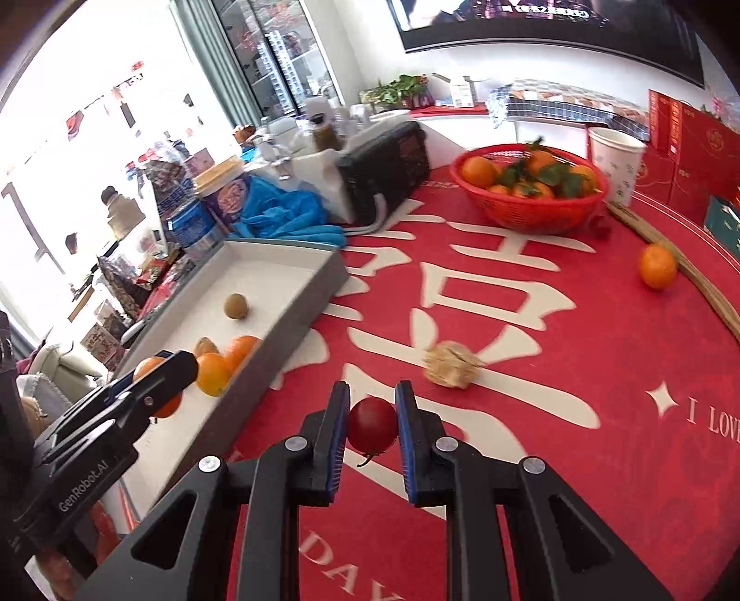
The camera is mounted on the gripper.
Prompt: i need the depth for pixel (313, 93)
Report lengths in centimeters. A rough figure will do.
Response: 163 cm.

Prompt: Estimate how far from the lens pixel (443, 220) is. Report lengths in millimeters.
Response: 288 mm.

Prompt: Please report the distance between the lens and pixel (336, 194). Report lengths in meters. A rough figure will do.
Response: 0.30 m.

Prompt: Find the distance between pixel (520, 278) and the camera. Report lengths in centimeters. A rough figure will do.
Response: 21 cm.

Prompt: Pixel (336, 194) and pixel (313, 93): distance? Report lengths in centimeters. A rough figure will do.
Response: 207 cm.

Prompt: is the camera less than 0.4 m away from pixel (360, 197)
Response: Yes.

